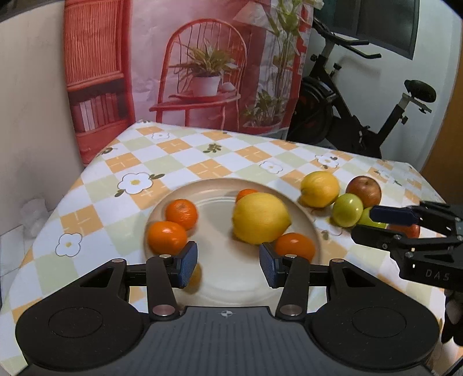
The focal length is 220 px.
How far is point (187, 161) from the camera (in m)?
0.368
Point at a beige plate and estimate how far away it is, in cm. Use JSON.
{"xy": [232, 280], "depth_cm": 20.3}
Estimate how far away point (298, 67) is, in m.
1.068
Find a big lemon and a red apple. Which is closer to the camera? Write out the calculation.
Big lemon: pixel (261, 218), depth ≈ 20.7 cm
Red apple: pixel (364, 187), depth ≈ 27.7 cm
Comparison: 20.7 < 27.7
Answer: big lemon
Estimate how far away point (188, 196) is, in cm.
26.9
